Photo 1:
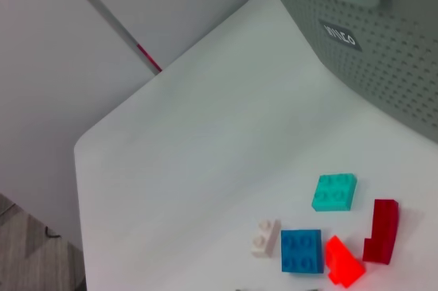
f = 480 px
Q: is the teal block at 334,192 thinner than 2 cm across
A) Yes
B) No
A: B)
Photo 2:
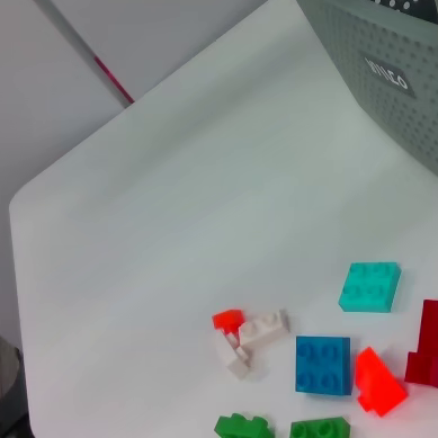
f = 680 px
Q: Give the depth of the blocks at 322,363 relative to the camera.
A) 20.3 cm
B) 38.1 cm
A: B)
